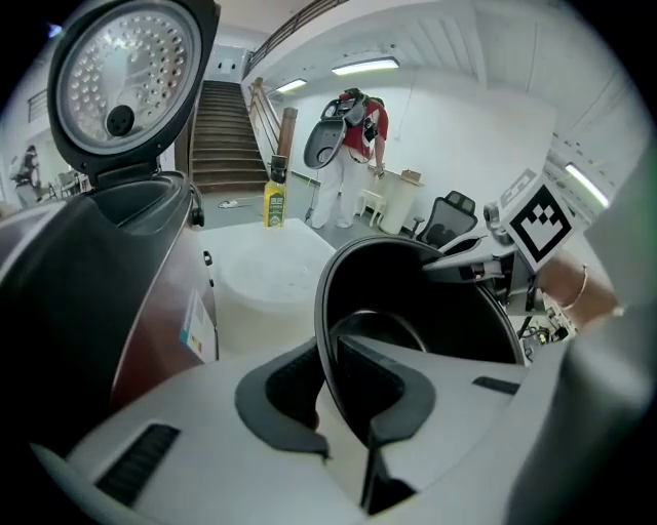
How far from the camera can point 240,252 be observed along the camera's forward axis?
1.070ft

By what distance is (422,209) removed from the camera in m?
1.99

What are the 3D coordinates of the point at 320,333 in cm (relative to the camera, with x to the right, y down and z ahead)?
(-0.6, 4.8, 9.7)

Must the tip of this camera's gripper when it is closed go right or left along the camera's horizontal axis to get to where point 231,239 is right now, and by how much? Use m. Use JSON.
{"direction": "left", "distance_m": 0.258}

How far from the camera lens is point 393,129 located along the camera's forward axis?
187.6 cm

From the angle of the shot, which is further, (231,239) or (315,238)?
(315,238)

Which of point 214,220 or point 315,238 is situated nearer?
point 315,238

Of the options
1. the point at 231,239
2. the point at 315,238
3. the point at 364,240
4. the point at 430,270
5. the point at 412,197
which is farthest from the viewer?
the point at 412,197

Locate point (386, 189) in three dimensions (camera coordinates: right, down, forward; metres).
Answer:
(0.862, -1.106, 2.149)

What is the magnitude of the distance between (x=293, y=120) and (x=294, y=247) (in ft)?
7.88

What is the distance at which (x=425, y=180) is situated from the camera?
1838 millimetres

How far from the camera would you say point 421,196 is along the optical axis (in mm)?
1946

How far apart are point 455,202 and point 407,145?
3.903 feet

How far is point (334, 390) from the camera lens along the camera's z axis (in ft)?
0.27

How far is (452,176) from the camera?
1566 millimetres

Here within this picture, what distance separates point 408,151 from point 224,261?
2.65 meters

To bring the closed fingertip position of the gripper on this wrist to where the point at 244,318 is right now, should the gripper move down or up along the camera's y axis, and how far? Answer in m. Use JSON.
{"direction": "down", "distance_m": 0.032}

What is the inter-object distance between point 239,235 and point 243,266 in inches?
5.14

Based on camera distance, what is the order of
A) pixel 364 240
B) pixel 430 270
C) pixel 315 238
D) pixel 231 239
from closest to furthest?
pixel 364 240
pixel 430 270
pixel 231 239
pixel 315 238

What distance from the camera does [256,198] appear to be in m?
1.93

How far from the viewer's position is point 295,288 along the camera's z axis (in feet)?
0.94

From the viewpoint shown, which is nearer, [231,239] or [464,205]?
[231,239]

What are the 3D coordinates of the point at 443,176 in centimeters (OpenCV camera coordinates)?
(152.6, -114.0, 164.2)

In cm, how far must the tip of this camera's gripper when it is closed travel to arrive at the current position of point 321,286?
3.8

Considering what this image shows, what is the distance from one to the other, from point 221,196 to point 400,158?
8.608 feet

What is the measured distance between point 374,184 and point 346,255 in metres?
2.52

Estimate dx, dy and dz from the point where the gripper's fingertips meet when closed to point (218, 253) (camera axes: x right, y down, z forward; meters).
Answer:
(-0.256, -0.072, 0.193)
